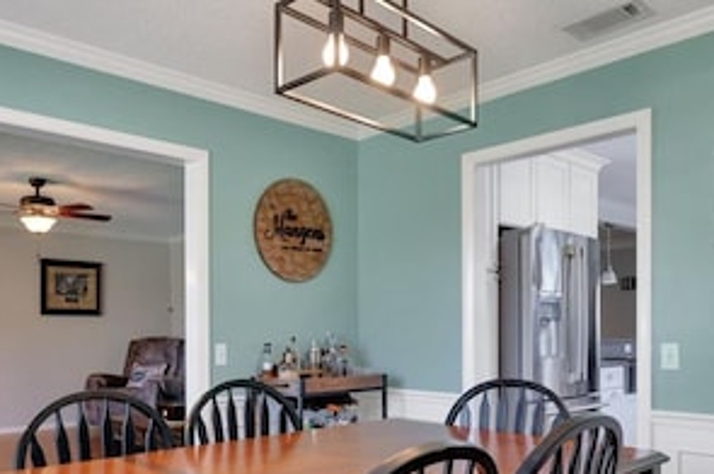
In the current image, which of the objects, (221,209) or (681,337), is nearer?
(681,337)

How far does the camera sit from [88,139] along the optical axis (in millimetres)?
3104

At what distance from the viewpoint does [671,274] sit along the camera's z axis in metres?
3.17

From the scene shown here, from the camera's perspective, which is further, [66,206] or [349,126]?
[66,206]

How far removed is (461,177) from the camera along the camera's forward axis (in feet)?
12.9

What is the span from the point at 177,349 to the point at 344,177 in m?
3.29

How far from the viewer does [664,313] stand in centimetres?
316

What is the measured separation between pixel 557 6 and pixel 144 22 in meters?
1.71

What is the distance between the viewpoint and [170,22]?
2947 millimetres

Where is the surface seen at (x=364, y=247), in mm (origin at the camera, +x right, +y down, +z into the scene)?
(17, 93, 4353)

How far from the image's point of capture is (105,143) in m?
3.19

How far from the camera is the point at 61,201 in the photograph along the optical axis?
6.34 metres

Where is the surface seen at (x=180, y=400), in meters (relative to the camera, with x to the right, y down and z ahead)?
(-1.77, 1.63, 6.31)

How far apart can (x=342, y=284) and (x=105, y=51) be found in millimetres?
1934

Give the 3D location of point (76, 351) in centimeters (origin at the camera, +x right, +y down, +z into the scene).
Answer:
(-348, 141, 772)

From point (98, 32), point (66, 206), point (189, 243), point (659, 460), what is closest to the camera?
point (659, 460)

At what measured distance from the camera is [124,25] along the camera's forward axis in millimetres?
2934

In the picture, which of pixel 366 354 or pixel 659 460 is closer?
pixel 659 460

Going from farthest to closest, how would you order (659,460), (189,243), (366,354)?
(366,354) → (189,243) → (659,460)

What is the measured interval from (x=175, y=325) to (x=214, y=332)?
18.2 ft

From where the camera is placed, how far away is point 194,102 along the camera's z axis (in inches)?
142

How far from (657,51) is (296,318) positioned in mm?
2180

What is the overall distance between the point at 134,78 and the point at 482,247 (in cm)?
206
